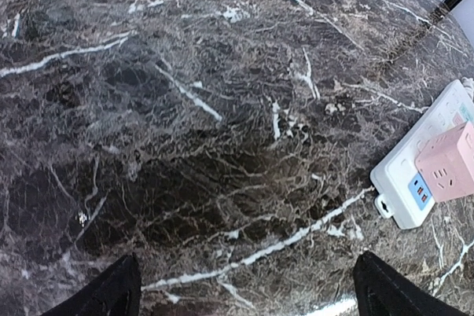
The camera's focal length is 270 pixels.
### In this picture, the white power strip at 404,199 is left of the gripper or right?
Looks like right.

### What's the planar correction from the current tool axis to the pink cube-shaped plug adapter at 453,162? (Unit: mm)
Move the gripper 198 mm right and 26 mm down.

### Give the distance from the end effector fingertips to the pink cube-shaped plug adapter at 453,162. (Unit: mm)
That's about 230 mm.

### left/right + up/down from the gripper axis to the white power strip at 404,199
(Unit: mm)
Aligning the claw with the white power strip at 404,199 in the tool frame takes 156 mm right and 70 mm down.

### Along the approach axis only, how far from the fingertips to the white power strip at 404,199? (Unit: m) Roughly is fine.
The white power strip at 404,199 is 0.12 m ahead.

